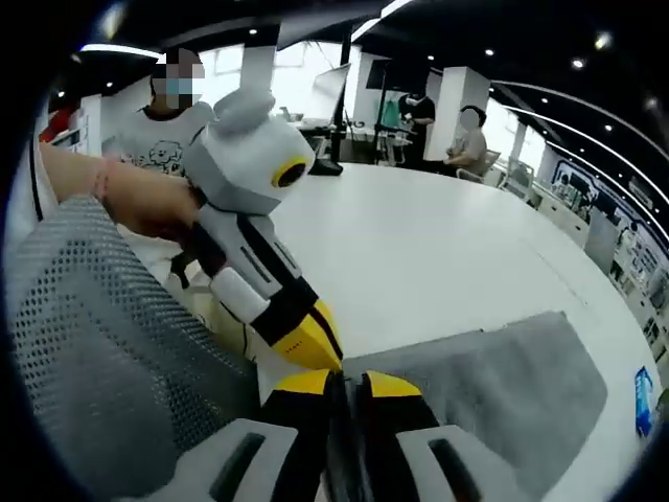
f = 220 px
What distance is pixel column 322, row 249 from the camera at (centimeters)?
About 26.9 centimeters
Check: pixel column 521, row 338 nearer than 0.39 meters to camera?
Yep
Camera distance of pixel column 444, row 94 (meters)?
About 2.698 meters
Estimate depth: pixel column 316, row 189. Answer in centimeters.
About 42.9 centimeters
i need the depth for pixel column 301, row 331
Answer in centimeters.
About 12.0 centimeters
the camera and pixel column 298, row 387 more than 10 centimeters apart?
Nope
